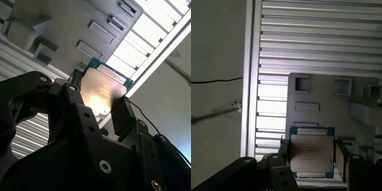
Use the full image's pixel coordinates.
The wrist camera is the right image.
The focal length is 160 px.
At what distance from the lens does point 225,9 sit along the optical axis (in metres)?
1.24

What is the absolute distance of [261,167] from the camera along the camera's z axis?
10.9 cm

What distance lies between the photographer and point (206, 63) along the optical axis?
1.27 meters

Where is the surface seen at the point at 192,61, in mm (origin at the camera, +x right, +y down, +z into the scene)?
(-724, -263, 1276)

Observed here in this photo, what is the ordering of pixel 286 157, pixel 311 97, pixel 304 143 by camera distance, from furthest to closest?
pixel 311 97 → pixel 304 143 → pixel 286 157

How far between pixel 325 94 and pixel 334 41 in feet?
0.43

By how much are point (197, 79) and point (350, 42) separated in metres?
1.24

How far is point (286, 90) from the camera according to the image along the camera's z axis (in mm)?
385

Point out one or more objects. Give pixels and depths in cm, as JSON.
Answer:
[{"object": "grey plastic fixture plate", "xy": [331, 105], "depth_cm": 36.9}, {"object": "cpu", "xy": [312, 156], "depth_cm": 15.4}, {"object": "ribbed metal table", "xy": [331, 39], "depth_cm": 37.2}]

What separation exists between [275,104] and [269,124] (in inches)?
2.06

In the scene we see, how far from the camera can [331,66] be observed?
1.226ft

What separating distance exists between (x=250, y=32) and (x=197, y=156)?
1258 millimetres

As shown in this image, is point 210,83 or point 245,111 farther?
point 210,83

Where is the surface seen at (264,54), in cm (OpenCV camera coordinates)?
(-5.4, -10.0, 38.8)

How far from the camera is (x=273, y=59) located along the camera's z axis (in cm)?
38.6

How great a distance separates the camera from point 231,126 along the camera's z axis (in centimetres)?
125.0

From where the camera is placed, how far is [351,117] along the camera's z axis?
0.36m

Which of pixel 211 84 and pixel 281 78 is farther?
pixel 211 84
